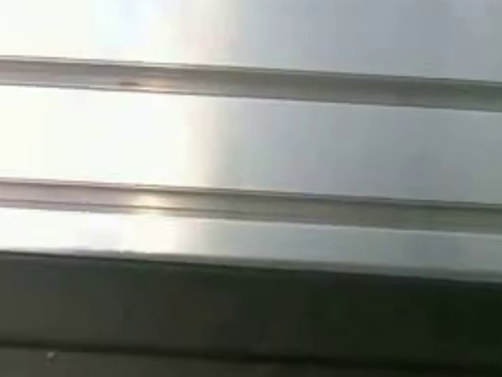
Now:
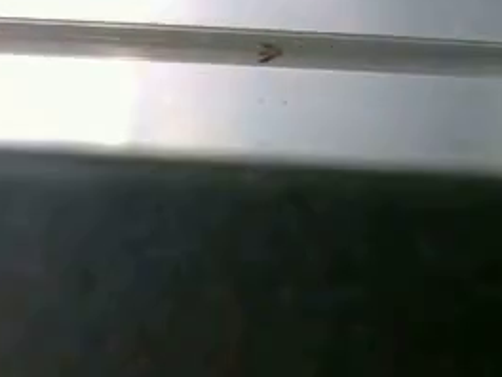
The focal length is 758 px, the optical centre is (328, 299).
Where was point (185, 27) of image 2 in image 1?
[474, 83]
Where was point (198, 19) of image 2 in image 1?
[485, 76]
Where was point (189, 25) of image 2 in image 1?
[477, 81]
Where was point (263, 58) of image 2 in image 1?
out of view
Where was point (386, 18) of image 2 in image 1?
out of view
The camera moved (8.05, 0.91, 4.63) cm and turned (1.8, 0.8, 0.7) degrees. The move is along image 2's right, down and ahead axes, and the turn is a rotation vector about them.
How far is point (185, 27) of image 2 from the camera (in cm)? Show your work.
In image 1: (474, 83)
Lens distortion: small
Without the rotation = (474, 83) rotated by (-1.8, -0.8, -0.7) degrees = (459, 107)
Disparity in x = 459 − 185 = 274 px
Pixels from centre = 459 − 328 = 131 px
Depth = (focal length × move right − pixels from centre × move ahead) / disparity = (758 × 8.05 − 131 × 4.63) / 274 = (6101.9 − 606.53) / 274 = 5495.37 / 274 = 20.1 cm
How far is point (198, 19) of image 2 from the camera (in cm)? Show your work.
In image 1: (485, 76)
Lens distortion: small
Without the rotation = (485, 76) rotated by (-1.8, -0.8, -0.7) degrees = (470, 100)
Disparity in x = 470 − 198 = 272 px
Pixels from centre = 470 − 328 = 142 px
Depth = (focal length × move right − pixels from centre × move ahead) / disparity = (758 × 8.05 − 142 × 4.63) / 272 = (6101.9 − 657.46) / 272 = 5444.44 / 272 = 20.0 cm
